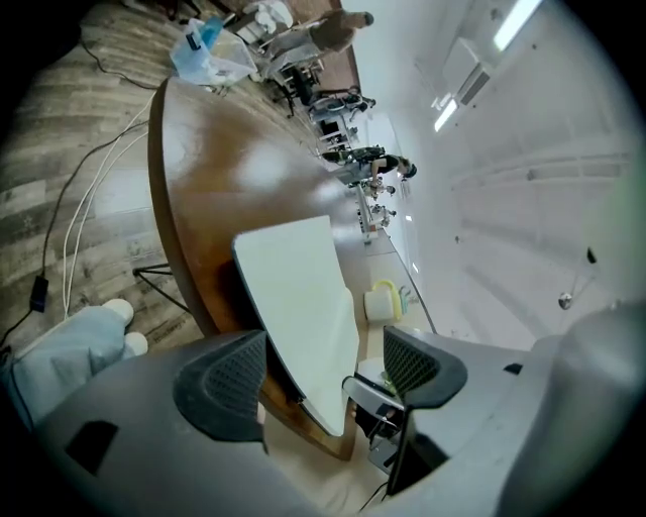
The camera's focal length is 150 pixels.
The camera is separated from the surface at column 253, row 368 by 6.4 centimeters.
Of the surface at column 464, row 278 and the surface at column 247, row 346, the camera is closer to the surface at column 247, row 346.
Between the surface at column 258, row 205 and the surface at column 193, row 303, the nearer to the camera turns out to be the surface at column 193, row 303.
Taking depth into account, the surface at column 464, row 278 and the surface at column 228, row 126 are 556.6 centimeters apart.
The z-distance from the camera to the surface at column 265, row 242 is 11.0 centimeters.
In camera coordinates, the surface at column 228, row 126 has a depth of 9.2 centimeters.
